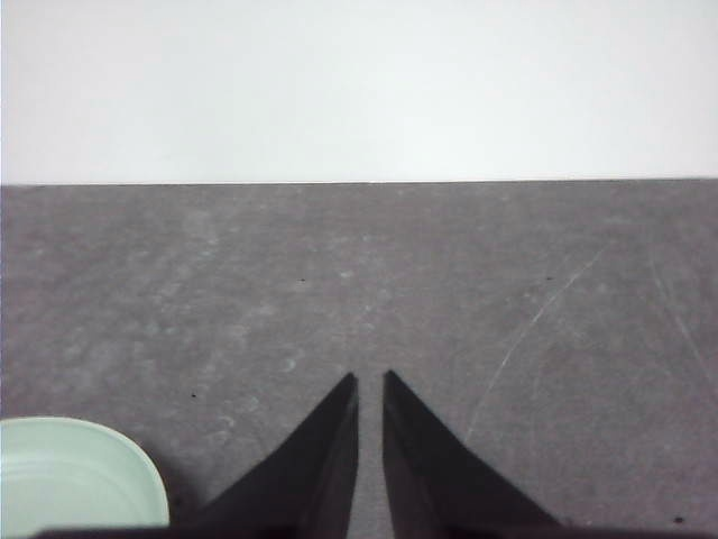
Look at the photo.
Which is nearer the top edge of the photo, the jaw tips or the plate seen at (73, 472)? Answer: The jaw tips are nearer the top of the photo than the plate seen at (73, 472).
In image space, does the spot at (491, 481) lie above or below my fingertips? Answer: The spot at (491, 481) appears below the fingertips in the picture.
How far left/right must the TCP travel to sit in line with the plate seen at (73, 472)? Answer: 15.8 centimeters left to line up with the plate seen at (73, 472).
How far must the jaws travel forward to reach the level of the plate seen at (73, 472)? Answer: Estimated 11.0 centimeters.
